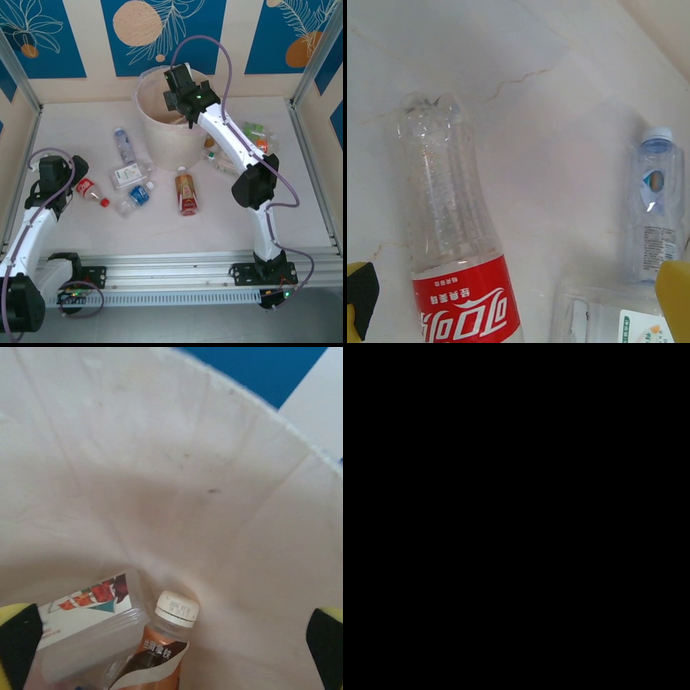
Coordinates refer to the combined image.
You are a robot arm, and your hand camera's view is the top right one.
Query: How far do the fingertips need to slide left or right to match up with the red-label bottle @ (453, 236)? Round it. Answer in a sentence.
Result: For the fingers to line up with the red-label bottle @ (453, 236), the hand should shift 4 centimetres to the left.
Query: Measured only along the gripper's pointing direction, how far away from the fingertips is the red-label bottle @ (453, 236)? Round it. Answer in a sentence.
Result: In the gripper's forward direction, the gap from the tips to the red-label bottle @ (453, 236) measures 7 centimetres.
